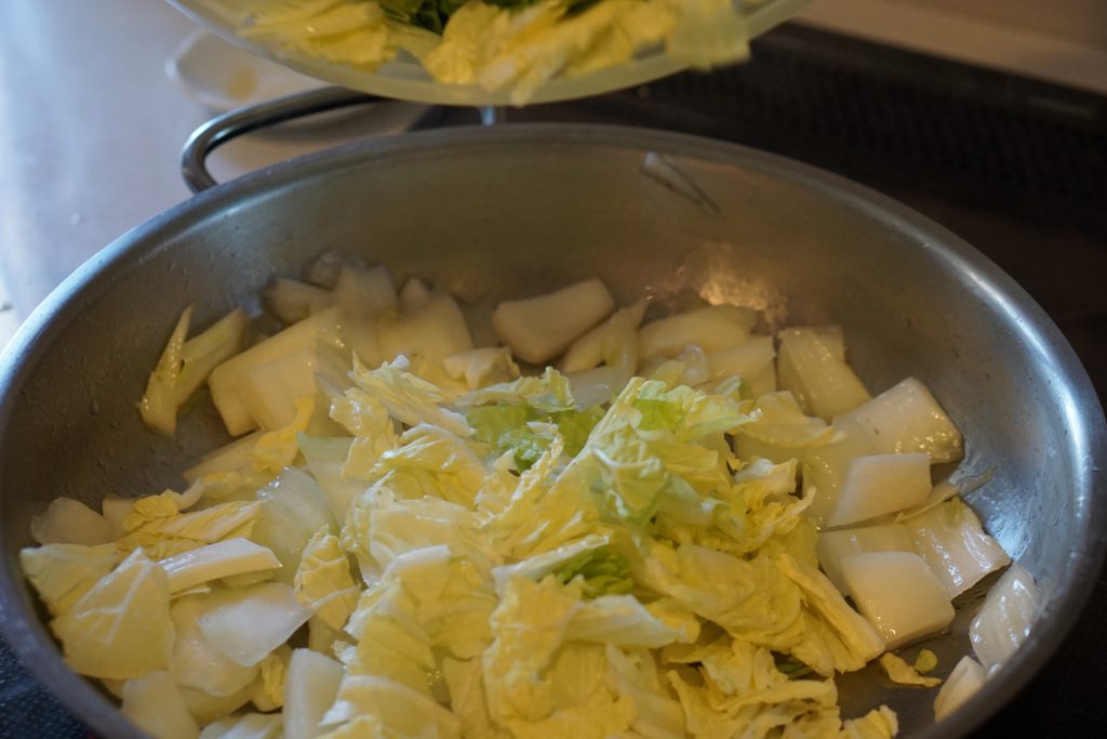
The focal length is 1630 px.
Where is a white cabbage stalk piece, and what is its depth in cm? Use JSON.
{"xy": [264, 354], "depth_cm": 46.7}
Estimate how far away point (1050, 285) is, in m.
0.500
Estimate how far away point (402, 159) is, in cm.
47.3
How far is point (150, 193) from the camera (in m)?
0.531
